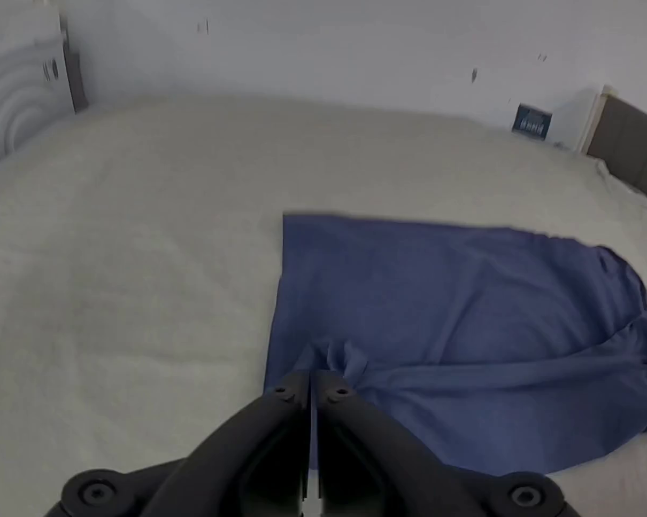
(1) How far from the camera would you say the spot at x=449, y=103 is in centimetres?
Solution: The camera is 96.0 cm from the spot at x=449, y=103.
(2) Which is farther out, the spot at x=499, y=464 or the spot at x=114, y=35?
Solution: Farther: the spot at x=114, y=35
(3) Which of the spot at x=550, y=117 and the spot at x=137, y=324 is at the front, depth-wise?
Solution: The spot at x=137, y=324.
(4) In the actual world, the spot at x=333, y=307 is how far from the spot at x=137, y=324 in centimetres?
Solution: About 20.5 cm apart.
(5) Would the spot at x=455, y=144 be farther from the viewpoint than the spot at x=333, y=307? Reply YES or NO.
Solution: YES.
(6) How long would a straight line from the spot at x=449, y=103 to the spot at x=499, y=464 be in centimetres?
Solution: 111.2 cm or so.
